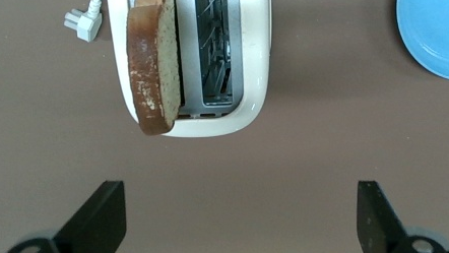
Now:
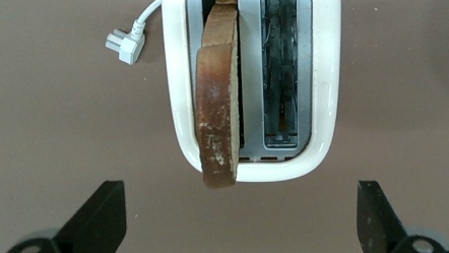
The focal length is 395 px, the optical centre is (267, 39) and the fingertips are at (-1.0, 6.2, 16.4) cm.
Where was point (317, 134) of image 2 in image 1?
[249, 91]
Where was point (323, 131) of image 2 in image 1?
[255, 89]
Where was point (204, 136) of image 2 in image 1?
[135, 83]
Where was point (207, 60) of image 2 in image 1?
[136, 17]
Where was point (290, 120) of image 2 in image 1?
[229, 84]
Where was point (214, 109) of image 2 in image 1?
[143, 58]
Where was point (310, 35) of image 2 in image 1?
[237, 0]
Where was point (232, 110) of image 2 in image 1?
[163, 63]
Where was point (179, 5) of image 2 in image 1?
out of view
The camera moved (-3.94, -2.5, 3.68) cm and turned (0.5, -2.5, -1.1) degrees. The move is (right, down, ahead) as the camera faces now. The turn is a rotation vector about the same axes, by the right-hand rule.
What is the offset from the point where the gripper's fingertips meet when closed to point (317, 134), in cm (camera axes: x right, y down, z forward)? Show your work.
Same point in image 1: (249, 91)
Lens distortion: small
Corrected for the turn = (249, 91) rotated by (-0.5, 2.5, 1.1) degrees = (265, 94)
Parallax in x = 265 − 317 = -52 px
Pixels from centre = 265 − 267 = -2 px
Depth = (focal length × move right − pixels from centre × move ahead) ÷ parallax = (395 × (-3.94) − (-2) × 3.68) ÷ (-52) = (-1556.3 − (-7.36)) ÷ (-52) = -1548.94 ÷ (-52) = 29.8 cm
Right of the camera = (x − centre x) × depth ÷ focal length = (317 − 267) × 29.8 ÷ 395 = 3.8 cm
Down from the camera = (y − centre y) × depth ÷ focal length = (134 − 39) × 29.8 ÷ 395 = 7.2 cm
From the fingertips = (right, down, depth) − fingertips = (3.8, 7.2, 29.8) − (-1.0, 6.2, 16.4) = (4.8, 1.0, 13.4) cm
Between the fingers? no
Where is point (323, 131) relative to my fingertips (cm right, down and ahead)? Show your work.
Same point in image 1: (255, 89)
Lens distortion: small
Corrected for the turn = (255, 89) rotated by (-0.5, 2.5, 1.1) degrees = (271, 92)
Parallax in x = 271 − 323 = -52 px
Pixels from centre = 271 − 267 = 4 px
Depth = (focal length × move right − pixels from centre × move ahead) ÷ parallax = (395 × (-3.94) − 4 × 3.68) ÷ (-52) = (-1556.3 − 14.72) ÷ (-52) = -1571.02 ÷ (-52) = 30.2 cm
Right of the camera = (x − centre x) × depth ÷ focal length = (323 − 267) × 30.2 ÷ 395 = 4.3 cm
Down from the camera = (y − centre y) × depth ÷ focal length = (131 − 39) × 30.2 ÷ 395 = 7.0 cm
From the fingertips = (right, down, depth) − fingertips = (4.3, 7.0, 30.2) − (-1.0, 6.2, 16.4) = (5.3, 0.8, 13.8) cm
Between the fingers? no
